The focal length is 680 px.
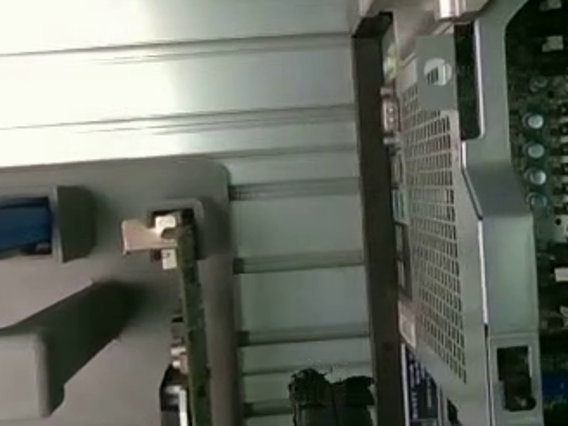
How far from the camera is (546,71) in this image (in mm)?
348

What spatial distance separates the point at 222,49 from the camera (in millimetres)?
367

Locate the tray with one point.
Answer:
(35, 186)

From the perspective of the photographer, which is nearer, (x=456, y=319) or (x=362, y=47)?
(x=456, y=319)

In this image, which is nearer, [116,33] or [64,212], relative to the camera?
[64,212]

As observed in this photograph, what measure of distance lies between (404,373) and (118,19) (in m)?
0.243

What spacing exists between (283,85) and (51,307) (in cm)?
16.6

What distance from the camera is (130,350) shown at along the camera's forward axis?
37.1 centimetres

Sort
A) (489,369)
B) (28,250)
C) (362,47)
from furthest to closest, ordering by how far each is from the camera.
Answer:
(362,47), (28,250), (489,369)

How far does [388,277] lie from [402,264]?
0.061 ft

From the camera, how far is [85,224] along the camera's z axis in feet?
1.185

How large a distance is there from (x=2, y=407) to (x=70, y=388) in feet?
0.481

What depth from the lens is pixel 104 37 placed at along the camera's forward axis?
367 mm

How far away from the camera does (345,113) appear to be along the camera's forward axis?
14.48 inches

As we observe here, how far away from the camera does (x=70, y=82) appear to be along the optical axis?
1.210 ft

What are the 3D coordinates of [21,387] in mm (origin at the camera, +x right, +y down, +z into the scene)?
(-87, 58, 228)

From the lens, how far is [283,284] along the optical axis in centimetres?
37.3

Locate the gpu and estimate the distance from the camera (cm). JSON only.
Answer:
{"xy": [189, 310], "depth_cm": 29.6}

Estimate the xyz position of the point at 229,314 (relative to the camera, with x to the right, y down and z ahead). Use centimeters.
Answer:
(-2.9, 5.5, 37.1)
